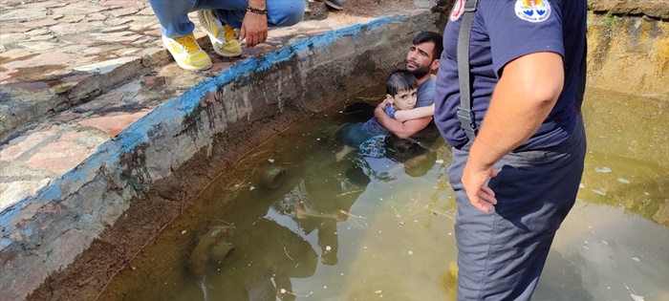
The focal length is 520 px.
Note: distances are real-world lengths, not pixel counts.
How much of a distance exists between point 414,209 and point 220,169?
4.40ft

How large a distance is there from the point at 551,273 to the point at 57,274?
2.46m

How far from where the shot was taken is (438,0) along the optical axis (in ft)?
18.9

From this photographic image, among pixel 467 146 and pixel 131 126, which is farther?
pixel 131 126

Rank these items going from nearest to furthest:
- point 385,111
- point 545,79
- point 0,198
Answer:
point 545,79
point 0,198
point 385,111

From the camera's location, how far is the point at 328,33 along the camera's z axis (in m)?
4.59

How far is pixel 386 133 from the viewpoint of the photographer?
4270 millimetres

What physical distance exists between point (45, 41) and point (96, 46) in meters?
0.46

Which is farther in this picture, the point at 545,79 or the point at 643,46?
the point at 643,46

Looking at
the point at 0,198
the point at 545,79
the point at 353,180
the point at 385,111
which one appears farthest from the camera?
the point at 385,111

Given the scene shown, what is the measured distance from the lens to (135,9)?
202 inches

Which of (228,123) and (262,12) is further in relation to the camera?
(228,123)

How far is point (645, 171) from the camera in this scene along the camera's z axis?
3.70 metres

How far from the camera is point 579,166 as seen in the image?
1689mm

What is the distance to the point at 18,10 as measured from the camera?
16.4ft

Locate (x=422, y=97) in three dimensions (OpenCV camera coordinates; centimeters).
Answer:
(73, -43, 430)

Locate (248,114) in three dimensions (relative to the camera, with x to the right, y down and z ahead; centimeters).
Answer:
(-63, -27, 387)

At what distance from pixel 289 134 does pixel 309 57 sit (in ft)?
2.26

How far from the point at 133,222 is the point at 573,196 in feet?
7.31

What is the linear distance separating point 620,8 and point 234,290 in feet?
14.5

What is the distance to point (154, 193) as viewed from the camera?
3.03 metres

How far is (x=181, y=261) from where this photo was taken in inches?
112

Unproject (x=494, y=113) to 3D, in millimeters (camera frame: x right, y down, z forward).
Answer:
(413, -96, 1348)
